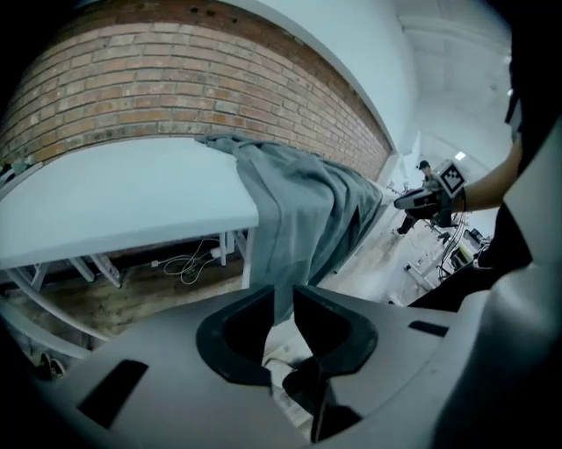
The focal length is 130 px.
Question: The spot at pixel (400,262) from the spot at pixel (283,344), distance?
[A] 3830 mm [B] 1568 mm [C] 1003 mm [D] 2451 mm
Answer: [B] 1568 mm

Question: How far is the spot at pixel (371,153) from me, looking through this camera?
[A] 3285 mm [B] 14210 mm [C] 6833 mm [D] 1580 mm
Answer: [D] 1580 mm

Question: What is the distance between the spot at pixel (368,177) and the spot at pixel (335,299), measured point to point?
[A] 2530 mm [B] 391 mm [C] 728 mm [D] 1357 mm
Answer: [A] 2530 mm

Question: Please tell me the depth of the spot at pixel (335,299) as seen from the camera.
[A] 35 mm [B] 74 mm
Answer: [B] 74 mm

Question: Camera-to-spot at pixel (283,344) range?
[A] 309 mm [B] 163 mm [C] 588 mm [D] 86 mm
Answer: [C] 588 mm

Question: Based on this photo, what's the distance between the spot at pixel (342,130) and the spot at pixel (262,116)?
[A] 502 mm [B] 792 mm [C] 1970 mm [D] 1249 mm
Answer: [B] 792 mm

